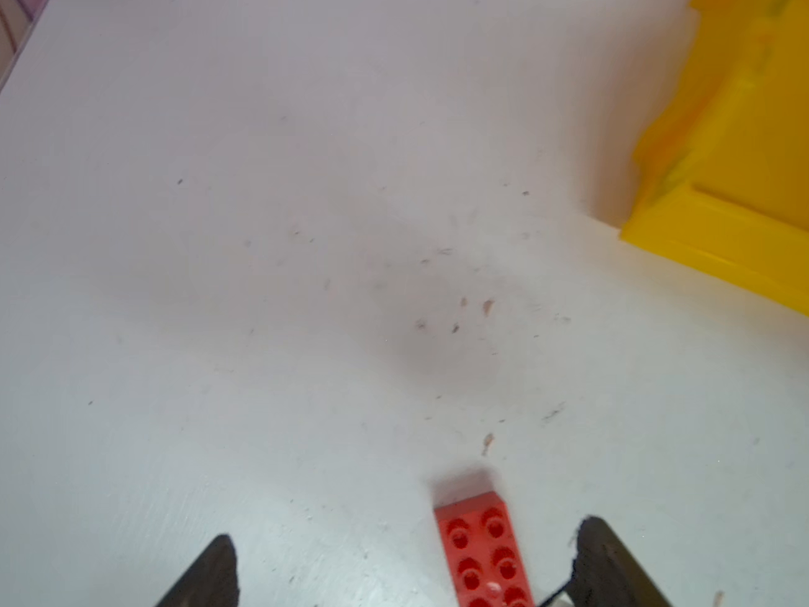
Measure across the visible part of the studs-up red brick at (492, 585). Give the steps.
Real span ≈ 3.1 cm
Endpoints: (456, 595), (526, 576)
Span in pixels = sqrt((526 - 456)^2 + (595 - 576)^2) = 73 px
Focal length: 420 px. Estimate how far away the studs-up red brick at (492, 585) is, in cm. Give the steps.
Distance from the camera = focal length * real span / span in pixels = 420 * 3.1 / 73 = 17.8 cm
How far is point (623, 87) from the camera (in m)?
0.228
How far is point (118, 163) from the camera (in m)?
0.237
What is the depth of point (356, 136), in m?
0.232
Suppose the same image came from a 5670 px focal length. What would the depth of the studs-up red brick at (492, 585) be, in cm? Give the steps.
Distance from the camera = focal length * real span / span in pixels = 5670 * 3.1 / 73 = 240.8 cm
